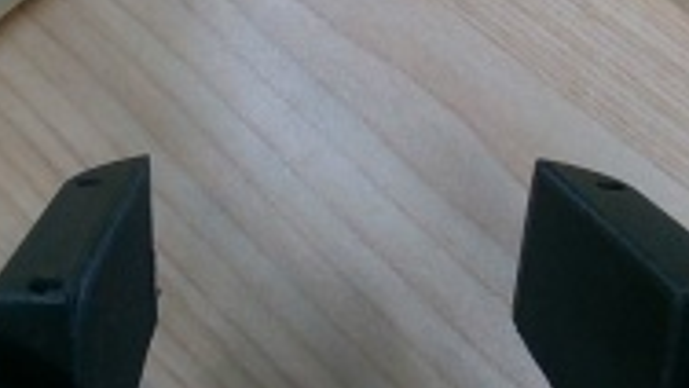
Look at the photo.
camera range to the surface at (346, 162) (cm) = 14.1
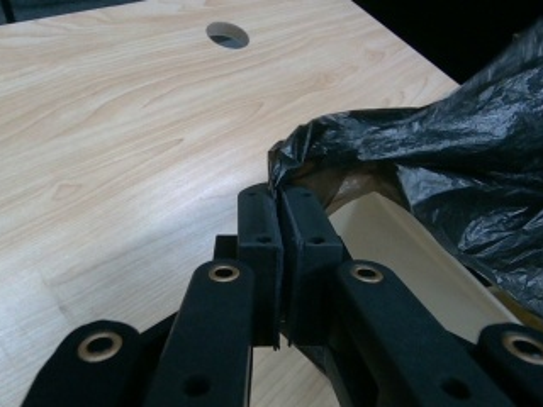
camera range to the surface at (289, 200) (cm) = 10.5
